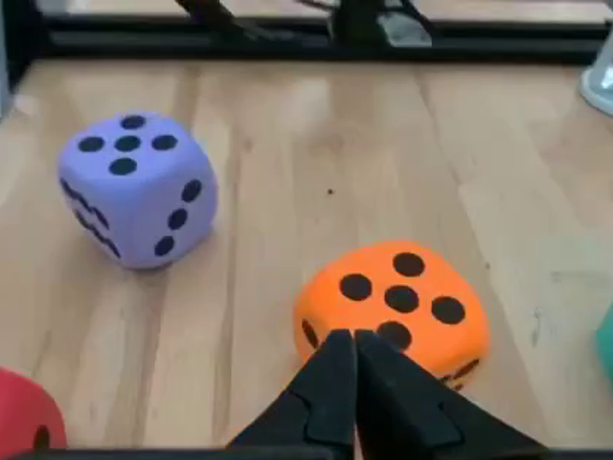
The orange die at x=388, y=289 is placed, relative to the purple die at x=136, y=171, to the right in this shot.
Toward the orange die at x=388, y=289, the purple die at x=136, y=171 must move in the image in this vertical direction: down.
